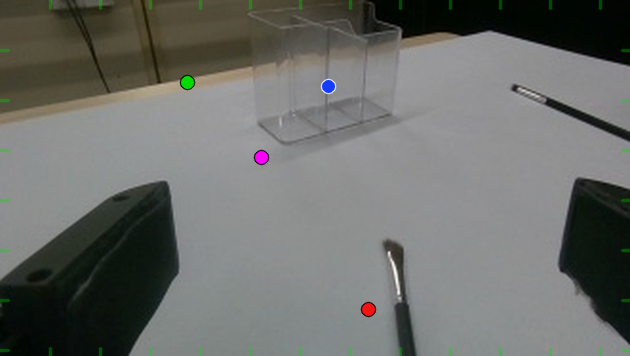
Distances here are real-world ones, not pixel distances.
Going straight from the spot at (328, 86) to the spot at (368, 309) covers 20.2 cm.
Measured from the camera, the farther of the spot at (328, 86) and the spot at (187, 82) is the spot at (187, 82).
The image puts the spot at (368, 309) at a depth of 21.4 cm.
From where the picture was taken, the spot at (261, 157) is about 34.5 cm away.
